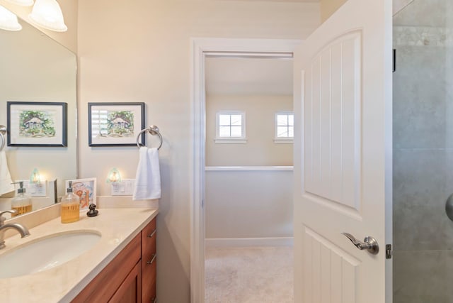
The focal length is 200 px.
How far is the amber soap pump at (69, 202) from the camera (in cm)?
113.2
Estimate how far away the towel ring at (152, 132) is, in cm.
139.9
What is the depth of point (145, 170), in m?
1.321
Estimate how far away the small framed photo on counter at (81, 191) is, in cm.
132.2
